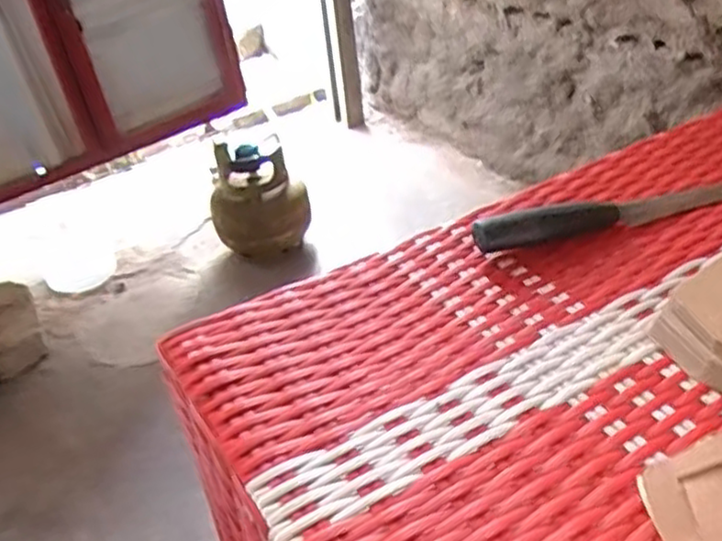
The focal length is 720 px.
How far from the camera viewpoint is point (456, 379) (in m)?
0.406

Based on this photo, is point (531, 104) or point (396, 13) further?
point (396, 13)

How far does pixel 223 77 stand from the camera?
5.460 feet

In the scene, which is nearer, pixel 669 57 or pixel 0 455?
pixel 0 455

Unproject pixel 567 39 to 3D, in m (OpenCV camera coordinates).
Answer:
(0.513, -0.573, 1.774)

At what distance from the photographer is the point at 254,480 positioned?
357 millimetres

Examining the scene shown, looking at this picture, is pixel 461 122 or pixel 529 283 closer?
pixel 529 283

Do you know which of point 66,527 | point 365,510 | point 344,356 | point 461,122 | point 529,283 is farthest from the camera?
point 461,122

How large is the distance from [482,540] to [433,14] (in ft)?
6.927

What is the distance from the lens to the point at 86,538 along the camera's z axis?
4.053 feet

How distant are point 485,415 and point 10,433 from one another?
1.297m

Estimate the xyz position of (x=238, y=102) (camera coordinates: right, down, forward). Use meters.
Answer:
(-0.299, -0.411, 1.791)

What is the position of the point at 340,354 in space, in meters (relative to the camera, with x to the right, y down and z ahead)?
(-0.012, 0.050, 0.429)

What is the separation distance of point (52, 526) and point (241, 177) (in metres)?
0.874

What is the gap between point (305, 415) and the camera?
0.389 metres

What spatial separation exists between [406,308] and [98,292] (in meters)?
1.486

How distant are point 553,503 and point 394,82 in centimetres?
231.1

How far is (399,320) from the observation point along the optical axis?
1.476 feet

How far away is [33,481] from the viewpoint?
133.6 cm

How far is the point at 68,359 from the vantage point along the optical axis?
1.553m

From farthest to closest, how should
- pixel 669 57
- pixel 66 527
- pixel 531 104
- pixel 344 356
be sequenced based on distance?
pixel 531 104 > pixel 669 57 > pixel 66 527 > pixel 344 356

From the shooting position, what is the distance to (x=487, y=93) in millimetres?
2247

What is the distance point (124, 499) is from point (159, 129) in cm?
82.5
